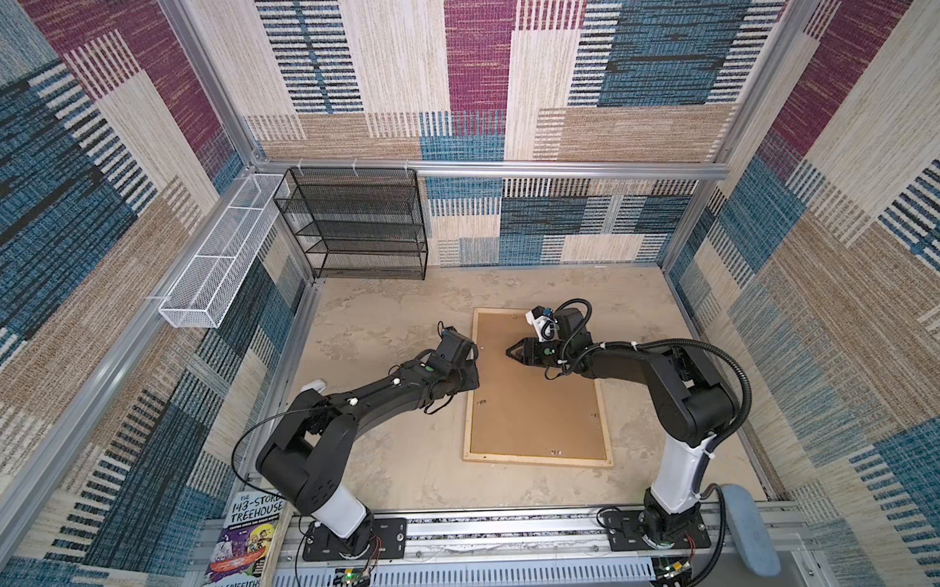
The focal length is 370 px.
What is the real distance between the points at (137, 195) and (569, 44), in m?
0.856
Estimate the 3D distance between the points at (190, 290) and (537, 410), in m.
0.775
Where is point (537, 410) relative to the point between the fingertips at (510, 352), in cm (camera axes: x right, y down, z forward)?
5.8, 13.0, -6.9
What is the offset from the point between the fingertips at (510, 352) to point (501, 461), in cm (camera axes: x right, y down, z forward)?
-3.4, 22.9, -13.1
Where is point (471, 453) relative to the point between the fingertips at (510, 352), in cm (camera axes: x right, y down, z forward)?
-10.1, 21.0, -13.2
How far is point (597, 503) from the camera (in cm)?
79.4
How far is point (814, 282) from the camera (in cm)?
72.3
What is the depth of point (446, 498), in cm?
80.3
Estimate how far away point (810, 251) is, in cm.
73.3
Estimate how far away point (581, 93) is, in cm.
84.8
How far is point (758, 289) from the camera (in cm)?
87.5
